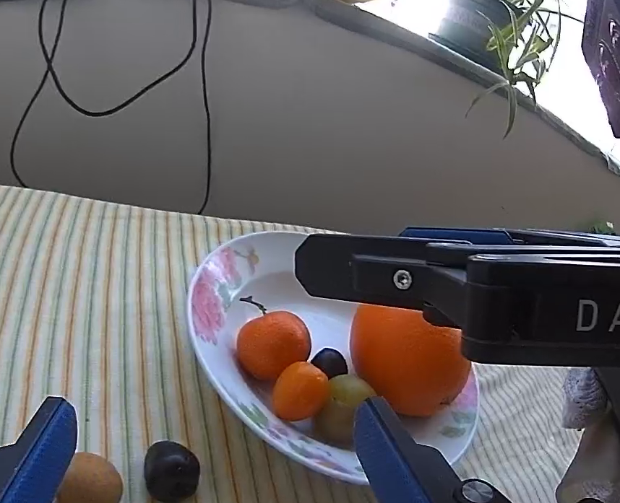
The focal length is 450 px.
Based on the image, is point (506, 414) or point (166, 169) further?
point (166, 169)

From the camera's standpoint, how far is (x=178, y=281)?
26.2cm

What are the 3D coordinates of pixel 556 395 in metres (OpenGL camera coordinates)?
(0.223, -0.117, -0.332)

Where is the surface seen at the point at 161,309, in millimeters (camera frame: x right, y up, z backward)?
(-83, -33, -238)

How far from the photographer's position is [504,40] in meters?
0.453

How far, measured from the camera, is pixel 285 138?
1.707ft

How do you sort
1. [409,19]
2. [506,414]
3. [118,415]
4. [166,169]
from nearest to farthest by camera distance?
[118,415] < [506,414] < [166,169] < [409,19]

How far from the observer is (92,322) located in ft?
0.690

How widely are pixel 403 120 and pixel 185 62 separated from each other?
279 millimetres

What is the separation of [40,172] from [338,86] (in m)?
0.363

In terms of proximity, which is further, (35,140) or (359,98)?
(359,98)

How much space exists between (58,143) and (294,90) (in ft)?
0.902

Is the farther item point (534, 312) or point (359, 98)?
point (359, 98)

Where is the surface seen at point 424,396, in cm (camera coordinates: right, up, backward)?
(6.0, -7.0, -20.9)

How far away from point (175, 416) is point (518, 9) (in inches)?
23.87

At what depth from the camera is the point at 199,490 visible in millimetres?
163

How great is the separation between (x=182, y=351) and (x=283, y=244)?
0.329 feet

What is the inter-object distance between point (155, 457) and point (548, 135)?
2.332 ft

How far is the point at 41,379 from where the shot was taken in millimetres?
170

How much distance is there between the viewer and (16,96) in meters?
0.380

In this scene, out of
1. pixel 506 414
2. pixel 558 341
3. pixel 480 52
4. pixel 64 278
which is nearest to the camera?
pixel 558 341

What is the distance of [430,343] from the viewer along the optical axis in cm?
21.1

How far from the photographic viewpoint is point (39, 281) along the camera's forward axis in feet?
0.704
